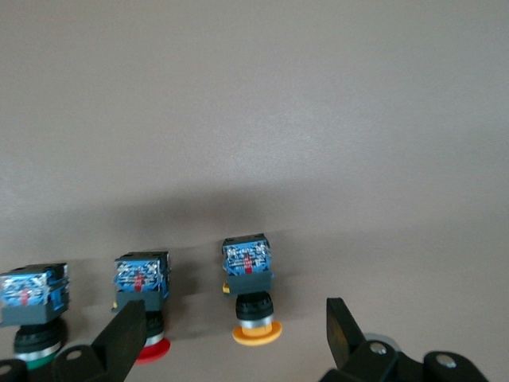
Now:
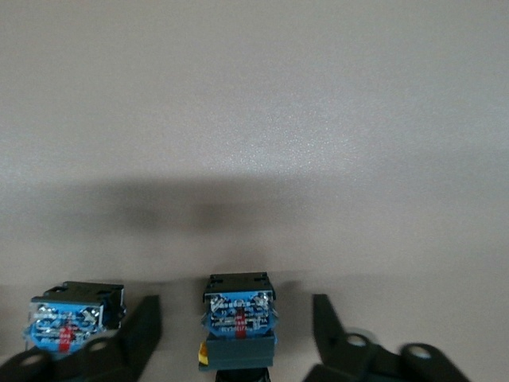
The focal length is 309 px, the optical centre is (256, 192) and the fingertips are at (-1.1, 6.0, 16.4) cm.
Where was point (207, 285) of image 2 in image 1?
[223, 242]
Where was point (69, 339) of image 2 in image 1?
[141, 283]
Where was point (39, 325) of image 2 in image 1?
[121, 275]
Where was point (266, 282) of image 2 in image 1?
[263, 237]
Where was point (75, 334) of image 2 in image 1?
[144, 280]
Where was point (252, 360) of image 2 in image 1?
[258, 286]
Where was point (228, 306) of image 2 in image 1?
[238, 253]
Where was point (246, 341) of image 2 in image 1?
[252, 275]
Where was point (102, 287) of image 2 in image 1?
[155, 252]
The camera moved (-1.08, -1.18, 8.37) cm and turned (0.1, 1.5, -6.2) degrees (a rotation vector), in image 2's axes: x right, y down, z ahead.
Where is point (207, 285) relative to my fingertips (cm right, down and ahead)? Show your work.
Match in image 1: (223, 242)
Lens distortion: small
Corrected for the turn = (223, 242) rotated by (-0.1, -1.5, 6.2) degrees = (210, 238)
Parallax in y = 238 − 285 = -47 px
Pixels from centre = 238 − 192 = 46 px
Depth = (focal length × move down − pixels from centre × move ahead) / parallax = (309 × (-1.18) − 46 × 8.37) / (-47) = (-364.62 − 385.02) / (-47) = -749.64 / (-47) = 15.9 cm
Right of the camera = (x − centre x) × depth / focal length = (207 − 256) × 15.9 / 309 = -2.5 cm
Down from the camera = (y − centre y) × depth / focal length = (285 − 192) × 15.9 / 309 = 4.8 cm
Offset = (right, down, depth) − fingertips = (-2.5, 4.8, 15.9) − (-1.1, 6.0, 16.4) = (-1.4, -1.2, -0.5) cm
Between the fingers? maybe
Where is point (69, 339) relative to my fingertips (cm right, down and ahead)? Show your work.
Match in image 1: (141, 283)
Lens distortion: small
Corrected for the turn = (141, 283) rotated by (-0.1, -1.5, 6.2) degrees = (122, 271)
Parallax in y = 271 − 339 = -68 px
Pixels from centre = 271 − 192 = 79 px
Depth = (focal length × move down − pixels from centre × move ahead) / parallax = (309 × (-1.18) − 79 × 8.37) / (-68) = (-364.62 − 661.23) / (-68) = -1025.85 / (-68) = 15.1 cm
Right of the camera ≈ -9.3 cm
Down from the camera ≈ 7.3 cm
Offset = (right, down, depth) − fingertips = (-9.3, 7.3, 15.1) − (-1.1, 6.0, 16.4) = (-8.2, 1.3, -1.3) cm
Between the fingers? no
